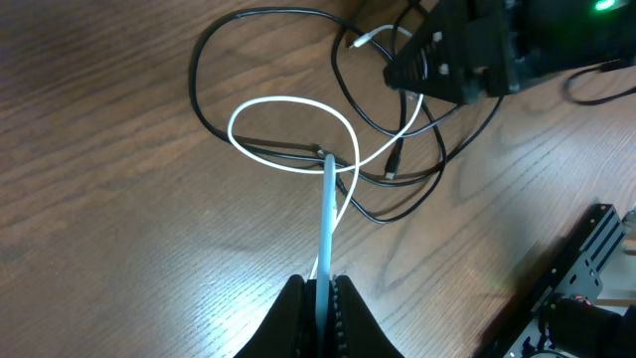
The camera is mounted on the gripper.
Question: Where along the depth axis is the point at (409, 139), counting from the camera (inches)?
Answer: 14.1

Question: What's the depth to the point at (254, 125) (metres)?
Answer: 0.295

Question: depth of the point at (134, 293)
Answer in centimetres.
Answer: 25.6

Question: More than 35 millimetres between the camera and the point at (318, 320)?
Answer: Yes.

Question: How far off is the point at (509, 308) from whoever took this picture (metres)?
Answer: 0.415

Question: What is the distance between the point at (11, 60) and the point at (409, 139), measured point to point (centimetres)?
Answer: 34.9

